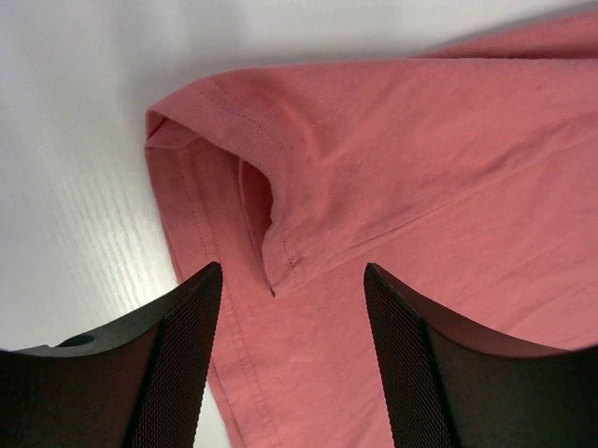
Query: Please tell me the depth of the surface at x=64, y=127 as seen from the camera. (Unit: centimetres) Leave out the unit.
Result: 14
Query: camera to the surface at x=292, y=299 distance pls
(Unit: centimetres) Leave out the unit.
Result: 21
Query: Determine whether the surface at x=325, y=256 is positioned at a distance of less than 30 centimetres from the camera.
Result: yes
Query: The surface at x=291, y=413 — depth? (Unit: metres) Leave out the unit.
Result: 0.25
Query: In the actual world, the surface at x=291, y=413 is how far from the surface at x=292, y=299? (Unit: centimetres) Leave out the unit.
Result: 9
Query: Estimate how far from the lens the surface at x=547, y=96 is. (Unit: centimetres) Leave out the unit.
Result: 21
